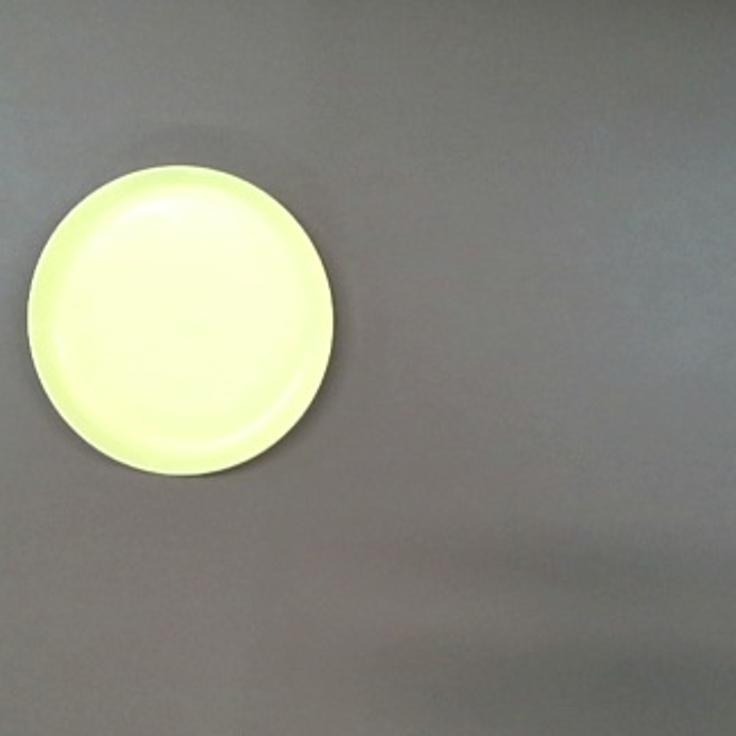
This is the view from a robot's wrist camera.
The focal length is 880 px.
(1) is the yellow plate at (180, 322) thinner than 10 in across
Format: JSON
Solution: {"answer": true}
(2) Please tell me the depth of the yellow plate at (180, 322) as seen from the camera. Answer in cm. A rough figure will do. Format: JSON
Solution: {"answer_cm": 54}
